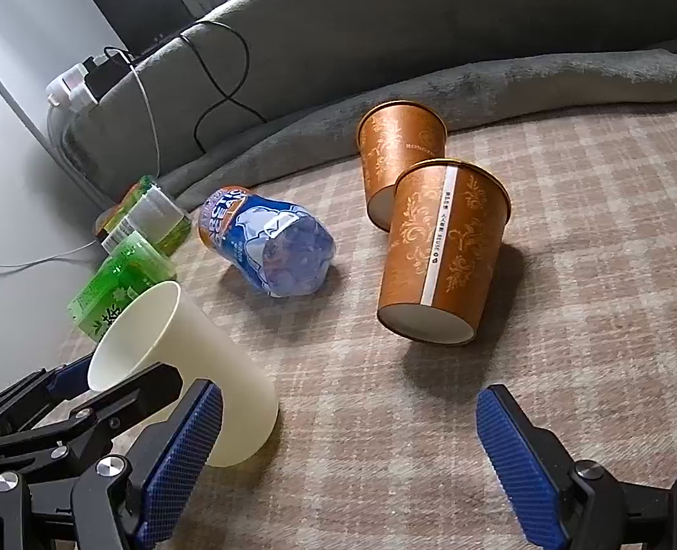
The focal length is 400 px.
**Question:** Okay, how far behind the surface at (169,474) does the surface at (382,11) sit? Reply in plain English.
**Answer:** Measured from the camera, the surface at (382,11) sits behind the surface at (169,474) by 23.5 cm.

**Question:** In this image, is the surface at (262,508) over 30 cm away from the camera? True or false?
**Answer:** false

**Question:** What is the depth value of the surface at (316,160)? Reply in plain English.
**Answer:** The depth of the surface at (316,160) is 40.4 cm.

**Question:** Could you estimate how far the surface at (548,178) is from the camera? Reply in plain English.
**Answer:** In camera coordinates, the surface at (548,178) has a depth of 25.6 cm.

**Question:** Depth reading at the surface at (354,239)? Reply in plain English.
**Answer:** In camera coordinates, the surface at (354,239) has a depth of 31.0 cm.

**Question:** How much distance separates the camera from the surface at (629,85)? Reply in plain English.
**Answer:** The z-distance from the camera to the surface at (629,85) is 23.9 cm.

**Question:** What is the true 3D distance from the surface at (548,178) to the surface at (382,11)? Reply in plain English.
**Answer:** distance from the surface at (548,178) to the surface at (382,11) is roughly 21.6 cm

